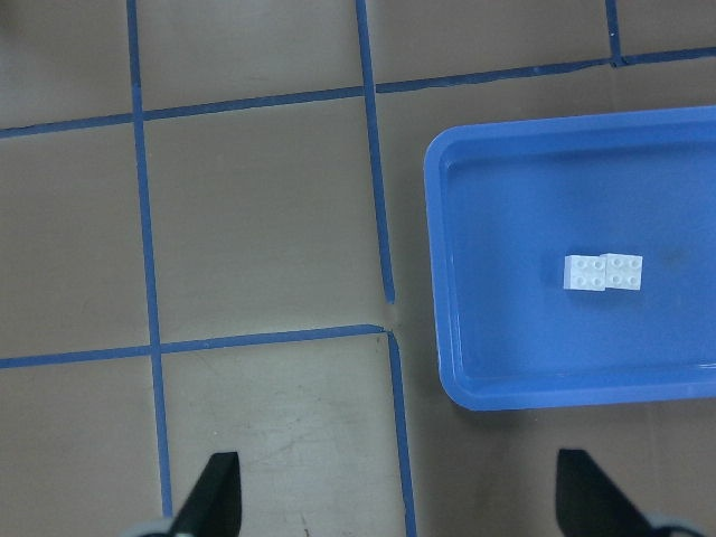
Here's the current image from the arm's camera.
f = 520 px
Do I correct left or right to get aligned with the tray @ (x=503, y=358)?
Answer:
right
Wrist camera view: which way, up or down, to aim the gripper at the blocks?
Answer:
up
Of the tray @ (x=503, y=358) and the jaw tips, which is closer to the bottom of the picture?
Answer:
the jaw tips
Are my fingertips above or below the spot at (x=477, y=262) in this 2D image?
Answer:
below
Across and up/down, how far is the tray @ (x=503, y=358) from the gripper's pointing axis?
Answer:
12.7 cm to the right, then 6.5 cm down
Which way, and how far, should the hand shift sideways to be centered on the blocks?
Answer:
21.6 cm to the right
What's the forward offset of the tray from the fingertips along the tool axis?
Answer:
34.1 cm
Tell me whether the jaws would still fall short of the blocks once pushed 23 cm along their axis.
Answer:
yep
